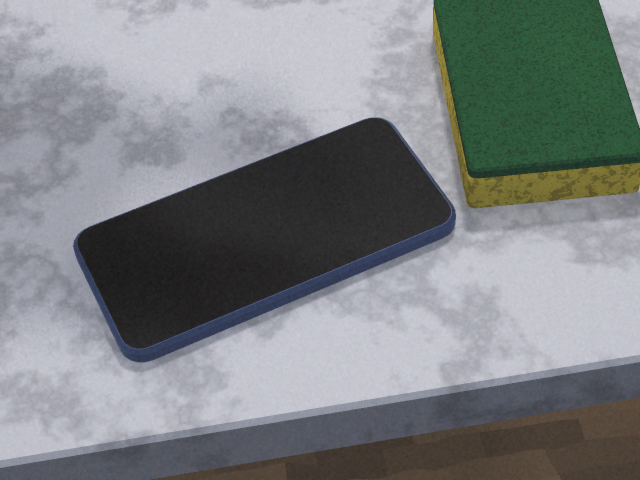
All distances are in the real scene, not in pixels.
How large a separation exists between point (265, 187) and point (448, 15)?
0.381ft

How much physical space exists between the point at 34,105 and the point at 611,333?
0.905 ft

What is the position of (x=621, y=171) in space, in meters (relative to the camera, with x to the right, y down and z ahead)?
(0.122, -0.028, 0.548)

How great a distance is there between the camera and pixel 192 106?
60.7 centimetres

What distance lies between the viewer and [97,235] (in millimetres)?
552

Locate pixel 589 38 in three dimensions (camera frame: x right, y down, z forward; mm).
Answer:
(116, -87, 584)

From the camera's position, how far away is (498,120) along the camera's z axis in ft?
1.826

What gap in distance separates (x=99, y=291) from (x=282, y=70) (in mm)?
147

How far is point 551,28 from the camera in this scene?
58.9 centimetres

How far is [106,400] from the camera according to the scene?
511 mm

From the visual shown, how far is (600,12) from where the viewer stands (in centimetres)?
59.4

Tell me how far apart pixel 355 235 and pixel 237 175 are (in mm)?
60

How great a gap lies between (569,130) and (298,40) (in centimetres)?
14.5

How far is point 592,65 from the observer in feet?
1.882

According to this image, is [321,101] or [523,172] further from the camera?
[321,101]

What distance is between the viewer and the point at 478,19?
0.595 metres

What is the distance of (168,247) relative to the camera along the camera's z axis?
0.546 m

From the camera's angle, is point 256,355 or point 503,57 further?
point 503,57

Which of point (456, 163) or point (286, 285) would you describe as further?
point (456, 163)

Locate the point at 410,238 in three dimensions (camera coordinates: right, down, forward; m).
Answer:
(0.036, -0.001, 0.542)
